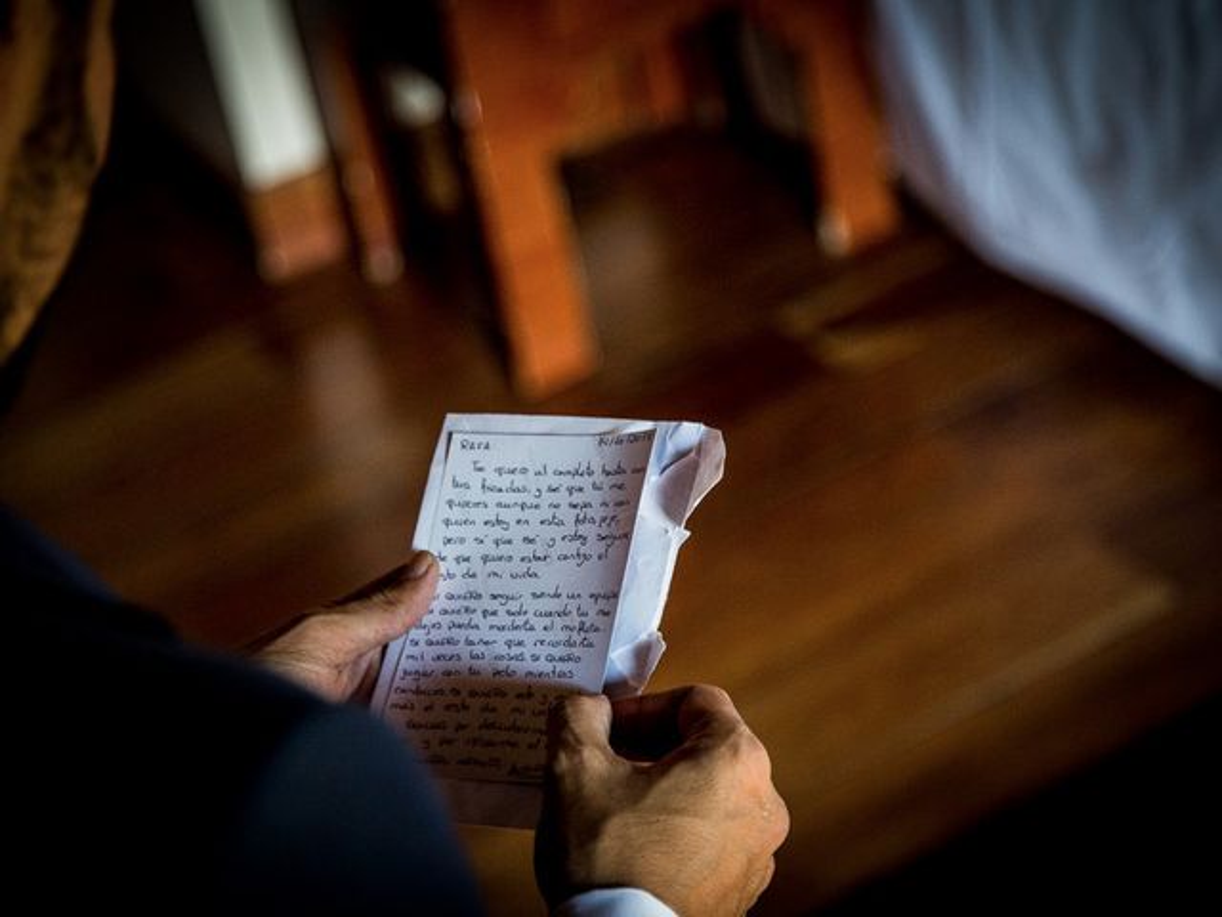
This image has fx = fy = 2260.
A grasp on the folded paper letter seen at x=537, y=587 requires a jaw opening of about 0.108 m.
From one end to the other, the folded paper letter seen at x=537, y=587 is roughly 0.160 m.
